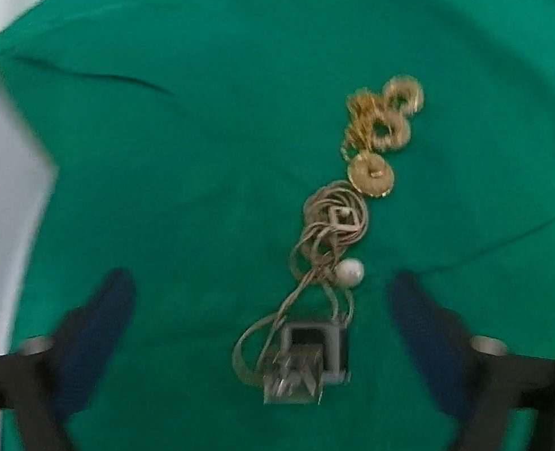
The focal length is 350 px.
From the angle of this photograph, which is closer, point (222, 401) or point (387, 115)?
point (222, 401)

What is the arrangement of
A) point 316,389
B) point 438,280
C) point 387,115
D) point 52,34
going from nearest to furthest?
point 316,389, point 438,280, point 387,115, point 52,34

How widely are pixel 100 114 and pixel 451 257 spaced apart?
192mm

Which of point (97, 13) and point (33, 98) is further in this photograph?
point (97, 13)

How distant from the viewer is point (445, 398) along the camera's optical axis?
73mm

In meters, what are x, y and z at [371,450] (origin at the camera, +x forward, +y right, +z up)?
(0.107, 0.035, -0.085)

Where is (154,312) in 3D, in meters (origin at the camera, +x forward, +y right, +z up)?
(0.128, -0.047, -0.035)

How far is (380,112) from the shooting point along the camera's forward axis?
0.541 ft

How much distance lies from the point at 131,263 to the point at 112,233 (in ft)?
0.058

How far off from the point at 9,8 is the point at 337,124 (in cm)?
32.9

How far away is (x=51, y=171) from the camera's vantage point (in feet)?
0.501

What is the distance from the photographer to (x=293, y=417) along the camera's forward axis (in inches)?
4.46

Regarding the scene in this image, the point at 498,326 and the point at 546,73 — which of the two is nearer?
the point at 498,326

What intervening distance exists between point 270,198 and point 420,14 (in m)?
0.179

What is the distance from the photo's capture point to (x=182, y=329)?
126mm

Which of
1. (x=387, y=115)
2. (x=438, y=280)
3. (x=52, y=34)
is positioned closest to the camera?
(x=438, y=280)

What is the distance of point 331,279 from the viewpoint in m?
0.132

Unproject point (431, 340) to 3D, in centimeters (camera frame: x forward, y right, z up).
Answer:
(8.4, 4.1, -3.2)

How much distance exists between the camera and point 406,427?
0.110 metres

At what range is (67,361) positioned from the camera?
6.7cm

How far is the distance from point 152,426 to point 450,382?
0.102m

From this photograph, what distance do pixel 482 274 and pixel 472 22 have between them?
17.4cm

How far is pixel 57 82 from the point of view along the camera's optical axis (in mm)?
180
